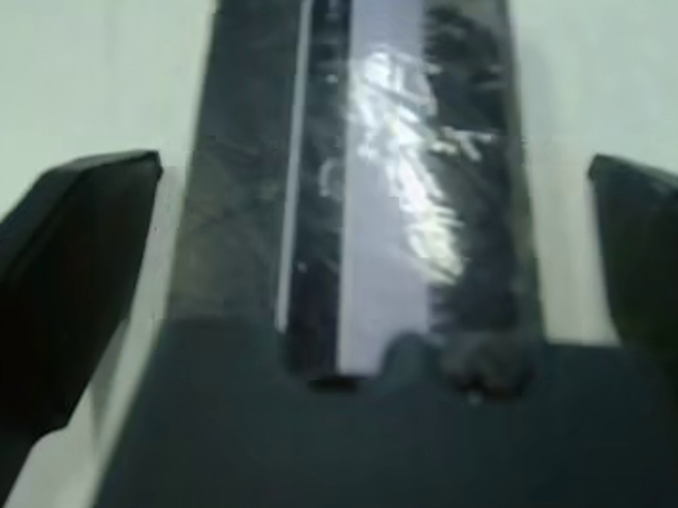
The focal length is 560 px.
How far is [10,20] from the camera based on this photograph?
0.140m

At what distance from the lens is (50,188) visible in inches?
3.56

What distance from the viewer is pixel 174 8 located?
5.53 inches

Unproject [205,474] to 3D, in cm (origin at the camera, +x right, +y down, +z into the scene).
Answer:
(-1.1, 1.8, 4.7)

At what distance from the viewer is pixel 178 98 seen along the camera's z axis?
0.132 m

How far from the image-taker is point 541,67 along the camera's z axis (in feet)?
0.432

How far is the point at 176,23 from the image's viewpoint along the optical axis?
5.47 inches

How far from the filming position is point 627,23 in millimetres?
135

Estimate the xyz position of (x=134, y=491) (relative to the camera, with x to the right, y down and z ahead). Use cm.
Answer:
(-1.6, 1.9, 4.6)

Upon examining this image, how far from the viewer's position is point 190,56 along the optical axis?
5.35 inches

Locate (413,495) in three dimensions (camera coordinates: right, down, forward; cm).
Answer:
(0.6, 1.9, 4.5)

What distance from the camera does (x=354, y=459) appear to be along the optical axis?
0.048m
